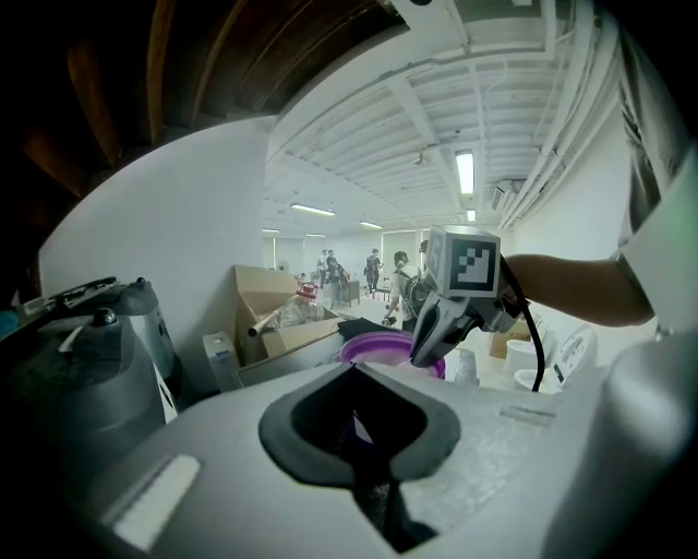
the point at [466, 206] range from camera (centimetres):
315.7
the point at [438, 178] range from camera (centimetres):
227.9
the point at [212, 325] range from camera (centimetres):
96.8
the point at [413, 344] range from camera (centimetres):
23.2
the point at [283, 299] range from camera (centimetres):
127.1
